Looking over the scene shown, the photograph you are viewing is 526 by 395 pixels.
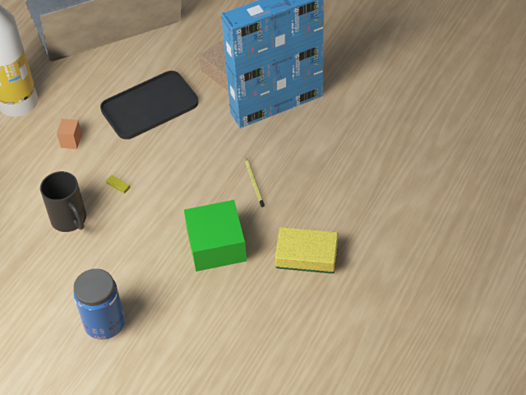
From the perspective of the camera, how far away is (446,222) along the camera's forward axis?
2.15 metres

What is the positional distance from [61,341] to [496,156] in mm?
954

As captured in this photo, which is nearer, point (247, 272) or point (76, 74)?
point (247, 272)

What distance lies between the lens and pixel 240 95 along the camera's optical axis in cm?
224.0

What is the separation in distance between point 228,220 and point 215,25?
2.023ft

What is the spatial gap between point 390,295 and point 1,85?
36.52 inches

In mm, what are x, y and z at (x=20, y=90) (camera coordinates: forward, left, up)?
(2311, 516, 226)

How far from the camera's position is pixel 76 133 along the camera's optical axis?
2.28 metres

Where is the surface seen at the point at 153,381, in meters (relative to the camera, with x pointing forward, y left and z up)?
(1.956, 0.197, -0.330)

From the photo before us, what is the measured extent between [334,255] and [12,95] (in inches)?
30.83

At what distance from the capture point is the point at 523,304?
6.644 ft

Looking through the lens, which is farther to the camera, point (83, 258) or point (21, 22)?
point (21, 22)

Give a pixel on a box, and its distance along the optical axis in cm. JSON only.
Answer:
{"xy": [215, 235], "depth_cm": 206.5}

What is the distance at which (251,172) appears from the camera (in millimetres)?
2233

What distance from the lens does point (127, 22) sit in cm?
243.7

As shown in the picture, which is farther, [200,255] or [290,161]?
[290,161]

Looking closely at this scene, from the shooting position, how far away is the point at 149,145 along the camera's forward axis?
2.30 meters

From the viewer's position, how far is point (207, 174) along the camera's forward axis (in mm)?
2245

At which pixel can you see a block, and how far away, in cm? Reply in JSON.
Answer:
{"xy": [117, 184], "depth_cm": 222.4}
